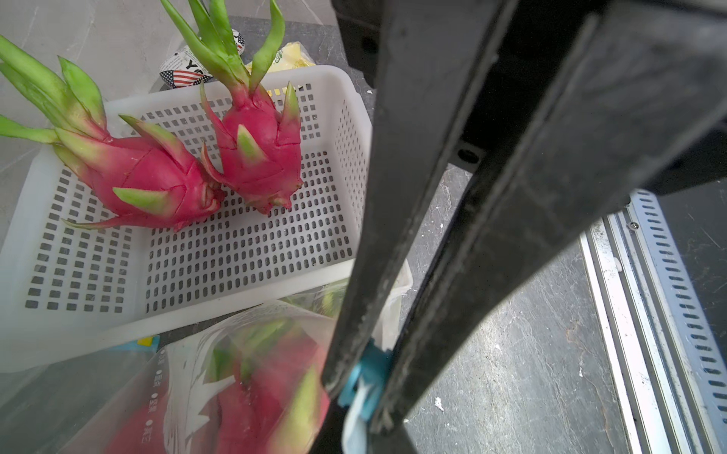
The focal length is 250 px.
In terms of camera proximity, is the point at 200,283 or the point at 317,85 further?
the point at 317,85

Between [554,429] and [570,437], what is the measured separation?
0.052 ft

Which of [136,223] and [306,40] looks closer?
[136,223]

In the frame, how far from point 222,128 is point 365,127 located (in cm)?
15.9

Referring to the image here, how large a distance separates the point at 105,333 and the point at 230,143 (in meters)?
0.189

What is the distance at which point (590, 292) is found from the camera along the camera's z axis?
32.6 centimetres

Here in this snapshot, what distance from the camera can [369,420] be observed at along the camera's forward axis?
6.5 cm

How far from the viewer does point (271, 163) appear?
287 mm

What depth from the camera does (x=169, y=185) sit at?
0.275 meters

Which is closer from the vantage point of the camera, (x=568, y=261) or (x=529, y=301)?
(x=529, y=301)

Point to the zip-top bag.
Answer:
[177,373]

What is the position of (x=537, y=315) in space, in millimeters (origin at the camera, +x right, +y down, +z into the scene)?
(215, 113, 313)

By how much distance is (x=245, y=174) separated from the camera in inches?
11.32

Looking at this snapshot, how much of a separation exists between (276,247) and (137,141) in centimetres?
18.3

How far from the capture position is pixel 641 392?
0.281 meters

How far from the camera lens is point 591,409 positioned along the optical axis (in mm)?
273

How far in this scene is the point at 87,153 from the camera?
0.243 meters

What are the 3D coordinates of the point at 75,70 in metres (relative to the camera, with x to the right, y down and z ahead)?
(-0.304, -0.145, 0.268)
